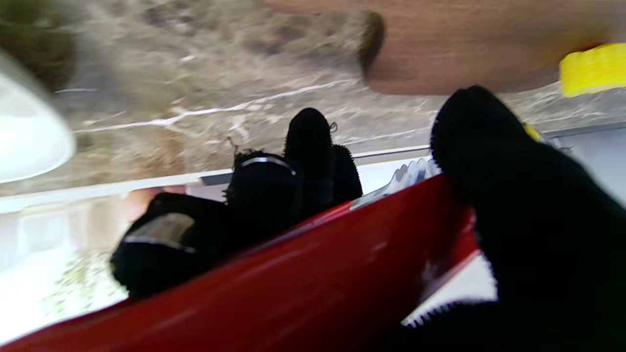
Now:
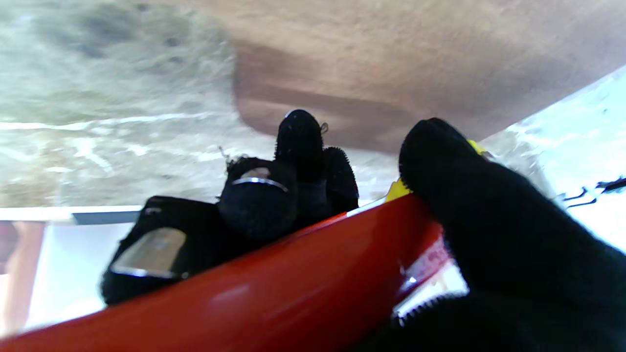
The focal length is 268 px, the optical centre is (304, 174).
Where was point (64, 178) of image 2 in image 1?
[214, 148]
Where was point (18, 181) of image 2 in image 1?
[183, 154]
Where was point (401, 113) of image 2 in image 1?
[507, 56]
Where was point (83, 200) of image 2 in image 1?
[219, 164]
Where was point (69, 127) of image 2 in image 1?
[234, 108]
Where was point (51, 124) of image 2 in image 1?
[224, 108]
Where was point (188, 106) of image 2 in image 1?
[322, 79]
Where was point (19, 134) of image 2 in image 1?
[200, 118]
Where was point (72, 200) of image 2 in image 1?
[211, 165]
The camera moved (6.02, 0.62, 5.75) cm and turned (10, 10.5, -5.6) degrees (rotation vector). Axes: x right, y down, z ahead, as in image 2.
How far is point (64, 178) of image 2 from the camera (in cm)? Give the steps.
In image 1: (214, 148)
Lens distortion: small
With the camera's turn undone = (214, 148) rotated by (-10, -10.5, 5.6) degrees = (157, 183)
Disparity in x = 157 - 64 = 93 px
Pixels from centre = 157 - 304 = -147 px
Depth = (focal length * move right - pixels from centre * move ahead) / disparity = (268 * 6.02 - (-147) * 5.75) / 93 = (1613.36 - (-845.25)) / 93 = 2458.61 / 93 = 26.4 cm
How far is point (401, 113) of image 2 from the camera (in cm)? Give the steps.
In image 1: (507, 56)
Lens distortion: small
With the camera's turn undone = (507, 56) rotated by (-10, -10.5, 5.6) degrees = (438, 132)
Disparity in x = 438 - 401 = 37 px
Pixels from centre = 438 - 304 = 134 px
Depth = (focal length * move right - pixels from centre * move ahead) / disparity = (268 * 6.02 - 134 * 5.75) / 37 = (1613.36 - 770.5) / 37 = 842.86 / 37 = 22.8 cm
